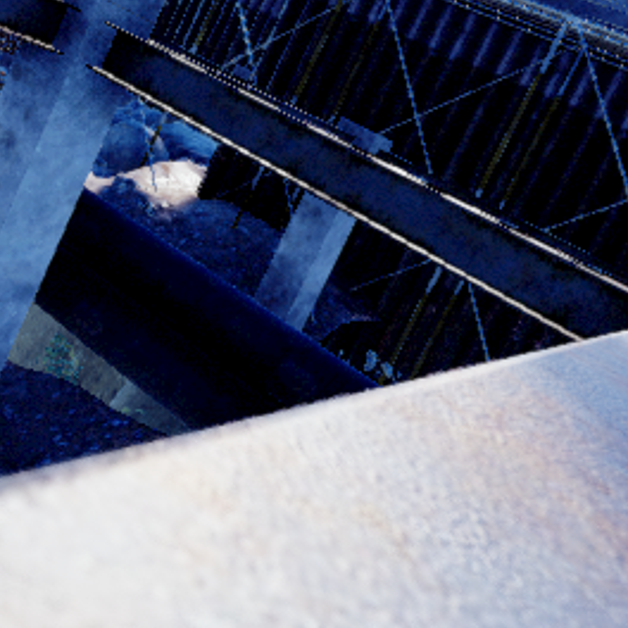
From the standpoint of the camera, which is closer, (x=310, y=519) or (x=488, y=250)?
(x=310, y=519)

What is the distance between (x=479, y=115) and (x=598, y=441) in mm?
13909

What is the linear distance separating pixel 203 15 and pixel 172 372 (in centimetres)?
2229

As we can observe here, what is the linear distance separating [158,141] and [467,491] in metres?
19.7

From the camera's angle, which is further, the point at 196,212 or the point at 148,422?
the point at 196,212

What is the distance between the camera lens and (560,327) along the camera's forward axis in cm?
424

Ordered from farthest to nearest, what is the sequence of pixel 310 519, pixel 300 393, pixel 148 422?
pixel 148 422 → pixel 300 393 → pixel 310 519

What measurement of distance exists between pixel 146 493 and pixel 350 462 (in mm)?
134

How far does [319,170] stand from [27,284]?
3.00 metres

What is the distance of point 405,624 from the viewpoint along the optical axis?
292 millimetres

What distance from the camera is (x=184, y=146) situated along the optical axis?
19734 millimetres

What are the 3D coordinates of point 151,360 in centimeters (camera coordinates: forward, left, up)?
(794, 163, -43)

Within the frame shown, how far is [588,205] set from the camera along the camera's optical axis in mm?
12860

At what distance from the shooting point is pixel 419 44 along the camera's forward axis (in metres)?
14.4

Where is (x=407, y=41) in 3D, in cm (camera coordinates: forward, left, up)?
(1440, -187, 539)

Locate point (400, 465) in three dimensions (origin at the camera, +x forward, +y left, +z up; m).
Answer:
(0.43, -0.05, -0.08)

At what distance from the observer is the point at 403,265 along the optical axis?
47.7 feet

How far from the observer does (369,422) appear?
46 cm

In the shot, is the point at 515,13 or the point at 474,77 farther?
the point at 474,77

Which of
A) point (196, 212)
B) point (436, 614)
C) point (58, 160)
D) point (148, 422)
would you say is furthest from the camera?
point (196, 212)

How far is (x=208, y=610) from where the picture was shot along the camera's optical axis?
25 cm

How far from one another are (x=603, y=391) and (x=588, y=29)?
11932 millimetres

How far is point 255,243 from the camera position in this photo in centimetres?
1430
